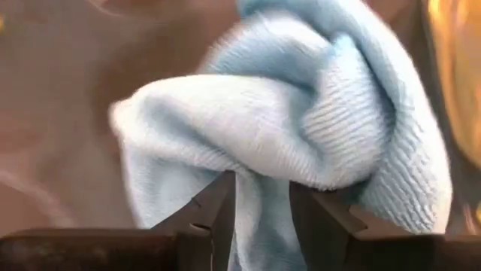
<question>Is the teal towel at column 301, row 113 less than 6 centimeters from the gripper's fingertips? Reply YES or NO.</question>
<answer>YES.</answer>
